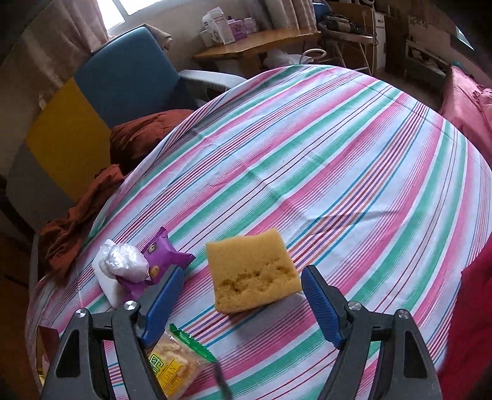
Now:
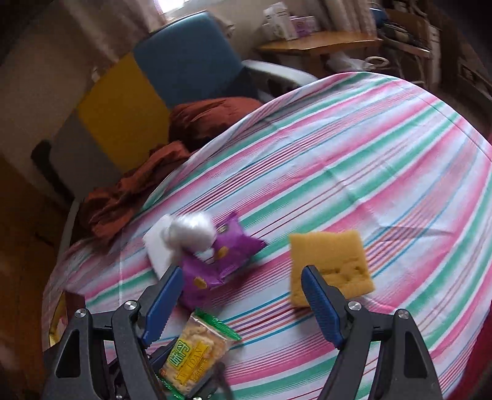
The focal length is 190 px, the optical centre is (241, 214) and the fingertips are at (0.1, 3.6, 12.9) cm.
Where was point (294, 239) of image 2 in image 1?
[211, 248]
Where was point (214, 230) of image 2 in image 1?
[143, 252]
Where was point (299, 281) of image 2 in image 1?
[220, 288]
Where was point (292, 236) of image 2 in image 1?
[209, 245]
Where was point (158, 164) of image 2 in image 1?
[97, 190]
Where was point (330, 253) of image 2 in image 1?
[248, 256]
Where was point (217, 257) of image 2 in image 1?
[151, 276]
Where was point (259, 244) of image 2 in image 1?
[188, 257]
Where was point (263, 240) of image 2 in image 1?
[190, 253]
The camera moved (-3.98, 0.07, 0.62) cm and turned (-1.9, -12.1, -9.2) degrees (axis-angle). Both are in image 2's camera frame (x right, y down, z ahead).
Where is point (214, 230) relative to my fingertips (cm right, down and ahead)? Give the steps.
Match in image 1: (143, 252)
Lens distortion: too large to triangulate
Estimated depth ≈ 17.9 cm
Right of the camera = (x - centre x) · depth / focal length = (214 - 241) · 17.9 / 190 = -2.5 cm
Down from the camera = (y - centre y) · depth / focal length = (230 - 214) · 17.9 / 190 = 1.5 cm
From the fingertips = (right, down, depth) - fingertips = (-2.5, 1.5, 17.9) - (0.1, 3.6, 12.9) = (-2.6, -2.1, 5.0) cm
Between the fingers? no
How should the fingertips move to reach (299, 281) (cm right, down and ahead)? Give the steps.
Match in image 1: (220, 288)
Lens distortion: too large to triangulate
Estimated depth ≈ 13.3 cm
Right of the camera ≈ 4.4 cm
Down from the camera ≈ 5.0 cm
From the fingertips = (right, down, depth) - fingertips = (4.4, 5.0, 13.3) - (0.1, 3.6, 12.9) = (4.3, 1.4, 0.4) cm
Between the fingers? maybe
